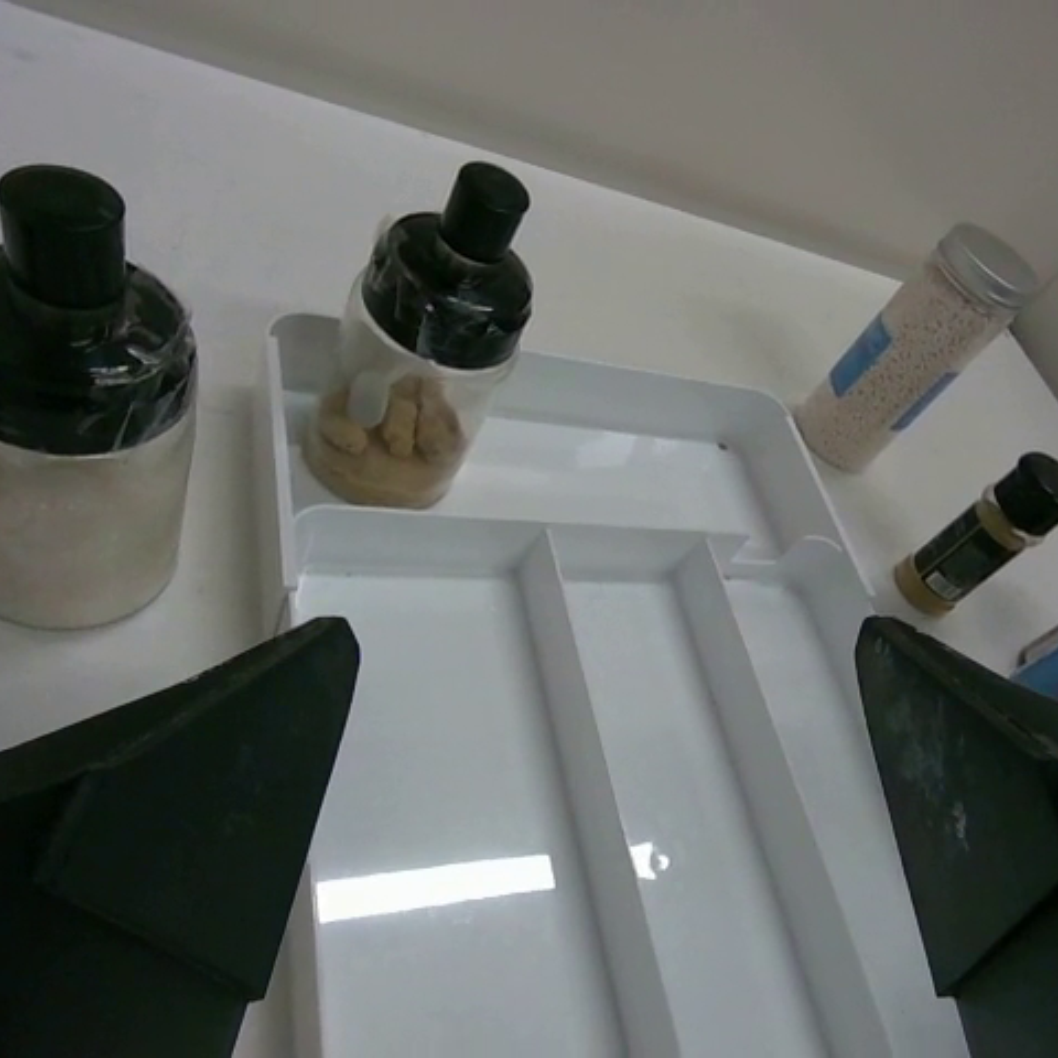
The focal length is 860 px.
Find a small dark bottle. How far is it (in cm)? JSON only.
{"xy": [986, 530], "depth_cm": 45.2}
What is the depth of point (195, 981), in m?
0.098
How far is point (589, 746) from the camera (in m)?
0.311
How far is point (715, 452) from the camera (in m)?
0.487
